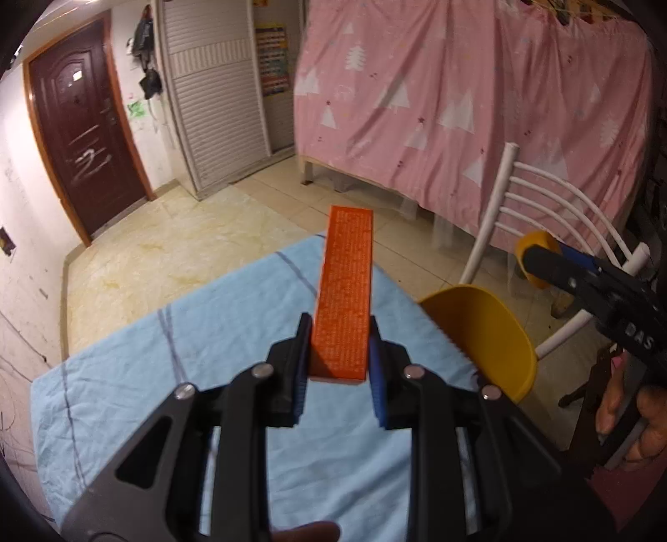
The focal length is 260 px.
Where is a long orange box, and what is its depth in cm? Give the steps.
Pixel: (344, 288)
Edge pixels: (318, 292), (370, 296)
Apparent span = √((370 - 318)² + (296 - 292)²) = 52 px
Actual span ≈ 2.3 cm
Distance from the camera = focal length × actual span / apparent span = 260 × 2.3 / 52 = 11.5 cm
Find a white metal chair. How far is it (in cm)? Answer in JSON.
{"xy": [492, 208], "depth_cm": 47.4}
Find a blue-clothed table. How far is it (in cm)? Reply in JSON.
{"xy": [187, 359], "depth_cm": 21.3}
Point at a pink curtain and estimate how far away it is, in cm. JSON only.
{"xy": [458, 104], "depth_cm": 94.7}
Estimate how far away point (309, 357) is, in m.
0.096
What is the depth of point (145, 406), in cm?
17.0
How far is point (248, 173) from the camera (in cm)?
208.4
